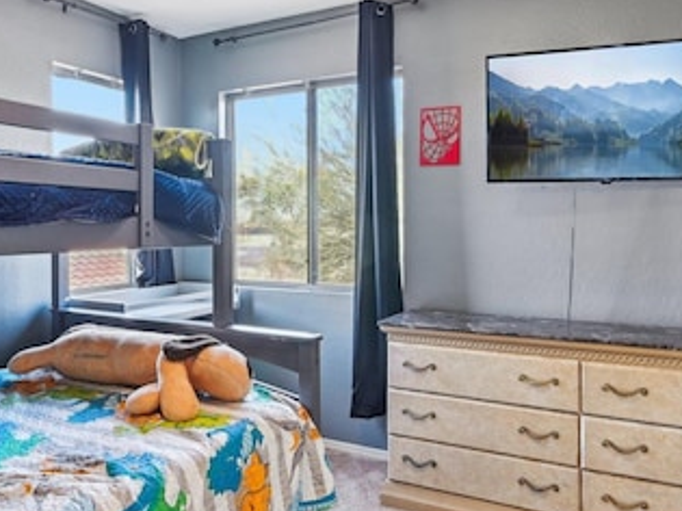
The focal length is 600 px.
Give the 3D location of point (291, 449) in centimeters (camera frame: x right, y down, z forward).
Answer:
(-16, 63, 196)

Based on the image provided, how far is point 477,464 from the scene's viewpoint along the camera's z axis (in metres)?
2.52

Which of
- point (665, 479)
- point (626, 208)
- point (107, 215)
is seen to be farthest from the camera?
point (626, 208)

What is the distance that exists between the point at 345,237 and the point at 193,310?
3.05 feet

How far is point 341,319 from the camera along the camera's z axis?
3319mm

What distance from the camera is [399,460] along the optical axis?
2.69 metres

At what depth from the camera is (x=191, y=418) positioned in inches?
72.2

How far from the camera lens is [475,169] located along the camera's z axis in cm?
293

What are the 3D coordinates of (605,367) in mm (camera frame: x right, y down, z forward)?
(1001, 421, 2295)

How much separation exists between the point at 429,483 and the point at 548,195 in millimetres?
1396

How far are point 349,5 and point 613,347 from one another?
2150 millimetres

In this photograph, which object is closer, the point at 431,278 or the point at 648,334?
the point at 648,334

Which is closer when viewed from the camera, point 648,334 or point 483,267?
point 648,334

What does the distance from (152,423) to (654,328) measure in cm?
201

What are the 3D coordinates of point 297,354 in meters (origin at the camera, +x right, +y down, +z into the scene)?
(-0.16, 0.36, 2.19)

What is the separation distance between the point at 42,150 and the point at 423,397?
221 centimetres

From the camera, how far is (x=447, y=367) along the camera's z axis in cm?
257

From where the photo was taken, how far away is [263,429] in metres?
1.88

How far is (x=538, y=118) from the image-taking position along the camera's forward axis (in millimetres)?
2628

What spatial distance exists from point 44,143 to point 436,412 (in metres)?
2.28

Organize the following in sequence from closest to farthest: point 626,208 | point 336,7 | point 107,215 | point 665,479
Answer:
point 107,215 → point 665,479 → point 626,208 → point 336,7

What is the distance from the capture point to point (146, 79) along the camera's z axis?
3334mm

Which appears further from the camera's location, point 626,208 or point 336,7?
point 336,7
